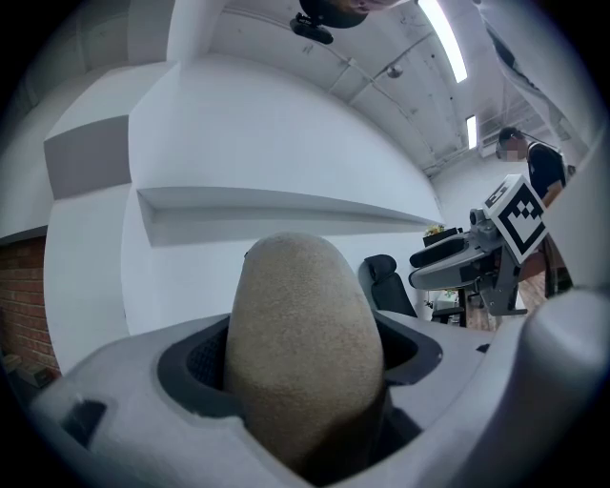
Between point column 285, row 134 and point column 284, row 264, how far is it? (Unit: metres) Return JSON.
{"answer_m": 0.819}
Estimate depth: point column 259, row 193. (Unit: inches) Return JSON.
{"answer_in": 20.6}
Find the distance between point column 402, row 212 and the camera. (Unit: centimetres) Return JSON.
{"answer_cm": 120.0}
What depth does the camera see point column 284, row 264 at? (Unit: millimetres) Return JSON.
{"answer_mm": 90}
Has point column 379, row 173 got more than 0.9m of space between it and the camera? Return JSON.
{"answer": true}
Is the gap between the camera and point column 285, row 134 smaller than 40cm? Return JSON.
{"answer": false}
